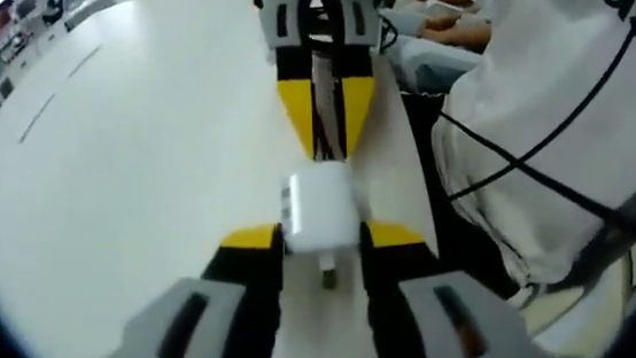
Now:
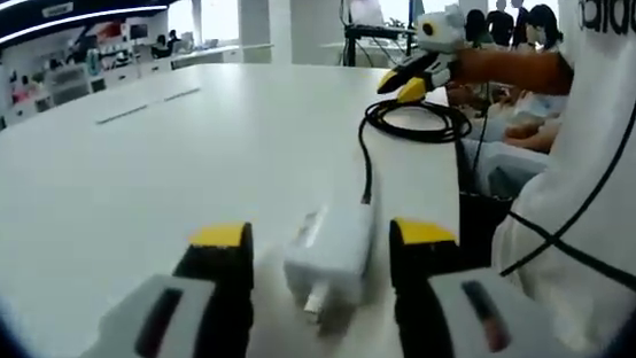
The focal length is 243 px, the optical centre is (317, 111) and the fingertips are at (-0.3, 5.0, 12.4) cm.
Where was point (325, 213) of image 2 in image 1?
[298, 186]
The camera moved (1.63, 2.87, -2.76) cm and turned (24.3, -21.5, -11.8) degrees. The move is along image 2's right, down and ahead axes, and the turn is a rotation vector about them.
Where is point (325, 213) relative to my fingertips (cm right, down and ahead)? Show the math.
In image 1: (298, 186)
Lens distortion: small
With the camera's turn undone = (298, 186) rotated by (-24.3, 21.5, 11.8) degrees = (367, 335)
Parallax in y = 335 − 213 = 122 px
Pixels from centre = 335 − 111 = 224 px
Depth = (focal length × move down − pixels from centre × move ahead) ÷ parallax = (243 × 2.87 − 224 × (-2.76)) ÷ 122 = (697.41 − (-618.24)) ÷ 122 = 1315.65 ÷ 122 = 10.8 cm
Right of the camera ≈ 0.4 cm
Down from the camera ≈ 4.8 cm
From the fingertips = (right, down, depth) − fingertips = (0.4, 4.8, 10.8) − (-0.3, 5.0, 12.4) = (0.7, -0.2, -1.6) cm
Between the fingers? yes
